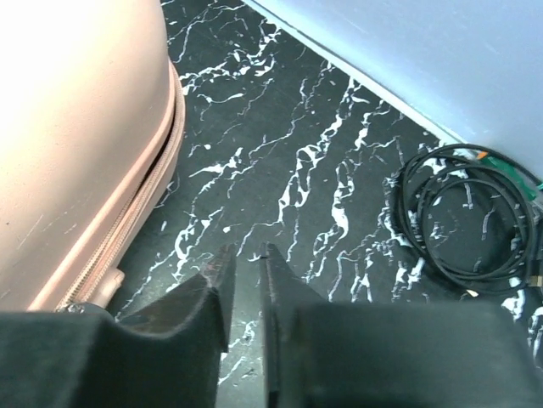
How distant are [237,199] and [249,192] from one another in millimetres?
16

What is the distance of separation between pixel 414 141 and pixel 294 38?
197 mm

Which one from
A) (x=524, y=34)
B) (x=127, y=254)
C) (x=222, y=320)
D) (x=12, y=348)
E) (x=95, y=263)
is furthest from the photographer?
(x=524, y=34)

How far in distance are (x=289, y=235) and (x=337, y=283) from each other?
0.067 metres

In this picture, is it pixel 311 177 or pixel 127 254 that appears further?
pixel 311 177

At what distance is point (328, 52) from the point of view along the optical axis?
1.539 feet

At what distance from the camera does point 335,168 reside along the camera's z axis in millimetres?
413

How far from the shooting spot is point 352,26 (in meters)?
0.452

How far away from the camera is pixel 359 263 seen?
0.381 meters

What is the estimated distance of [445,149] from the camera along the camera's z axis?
1.473ft

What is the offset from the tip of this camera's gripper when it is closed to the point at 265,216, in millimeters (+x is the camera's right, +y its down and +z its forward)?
(5, -7, 224)

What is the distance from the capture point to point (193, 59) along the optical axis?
0.415 meters

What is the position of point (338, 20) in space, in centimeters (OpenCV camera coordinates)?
(8.3, -22.5, 45.5)

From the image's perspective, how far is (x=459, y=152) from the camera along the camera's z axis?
18.19 inches

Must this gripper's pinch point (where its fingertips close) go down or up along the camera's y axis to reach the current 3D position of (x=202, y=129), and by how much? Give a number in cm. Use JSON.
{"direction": "up", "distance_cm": 9.8}

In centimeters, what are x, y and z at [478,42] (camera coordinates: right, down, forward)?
(21.9, -17.1, 39.2)

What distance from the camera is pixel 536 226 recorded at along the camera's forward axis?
0.454m

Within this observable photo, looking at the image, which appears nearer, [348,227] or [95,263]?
[95,263]

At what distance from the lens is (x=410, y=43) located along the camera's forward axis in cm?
43.2

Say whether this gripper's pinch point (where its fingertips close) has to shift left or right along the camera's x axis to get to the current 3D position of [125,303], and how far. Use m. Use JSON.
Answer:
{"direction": "left", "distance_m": 0.115}

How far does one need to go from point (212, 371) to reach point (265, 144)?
324 millimetres

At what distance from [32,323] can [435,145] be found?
49.2cm

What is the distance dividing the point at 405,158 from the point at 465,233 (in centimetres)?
11.0

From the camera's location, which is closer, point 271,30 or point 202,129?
point 202,129

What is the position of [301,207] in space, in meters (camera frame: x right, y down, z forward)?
(0.031, 0.004, 0.387)

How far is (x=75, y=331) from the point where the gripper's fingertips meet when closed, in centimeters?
11.6

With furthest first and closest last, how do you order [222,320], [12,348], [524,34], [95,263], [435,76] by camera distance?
[435,76] → [524,34] → [95,263] → [222,320] → [12,348]
